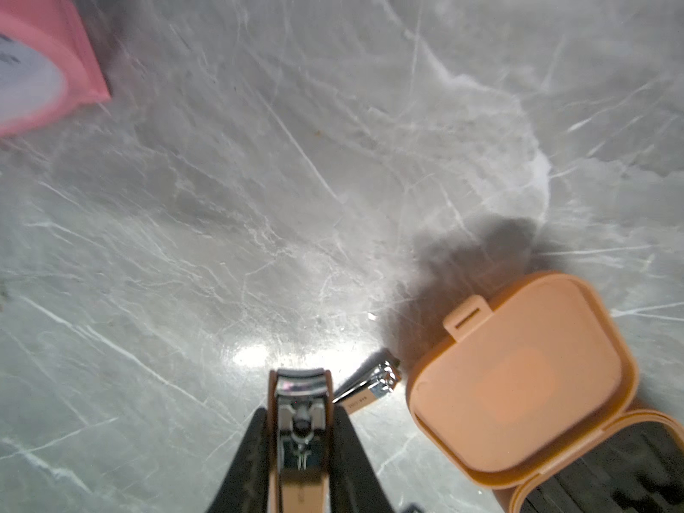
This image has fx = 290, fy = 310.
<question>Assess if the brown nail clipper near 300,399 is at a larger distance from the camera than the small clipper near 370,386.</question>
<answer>No</answer>
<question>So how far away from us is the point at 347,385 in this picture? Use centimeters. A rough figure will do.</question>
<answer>Its depth is about 18 cm.</answer>
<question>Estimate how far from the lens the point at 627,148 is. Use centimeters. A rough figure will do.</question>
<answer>Approximately 17 cm.</answer>
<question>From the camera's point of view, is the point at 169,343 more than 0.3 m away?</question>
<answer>No</answer>
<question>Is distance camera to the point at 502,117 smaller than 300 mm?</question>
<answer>Yes</answer>
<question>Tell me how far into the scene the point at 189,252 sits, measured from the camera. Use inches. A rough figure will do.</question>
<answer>It's roughly 6 in from the lens.</answer>
